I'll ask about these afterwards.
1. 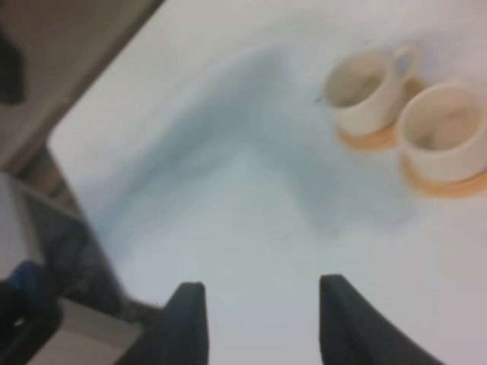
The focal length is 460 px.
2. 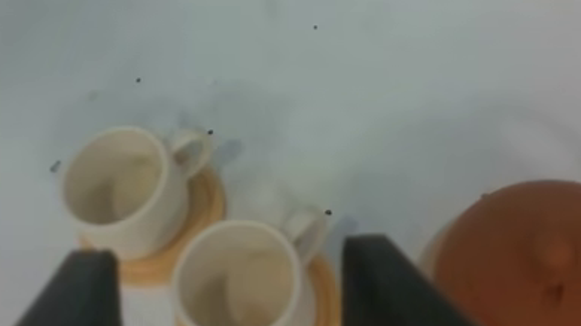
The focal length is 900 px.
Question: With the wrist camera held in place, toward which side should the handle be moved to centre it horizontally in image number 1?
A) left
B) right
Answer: A)

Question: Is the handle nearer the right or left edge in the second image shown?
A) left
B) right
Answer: A)

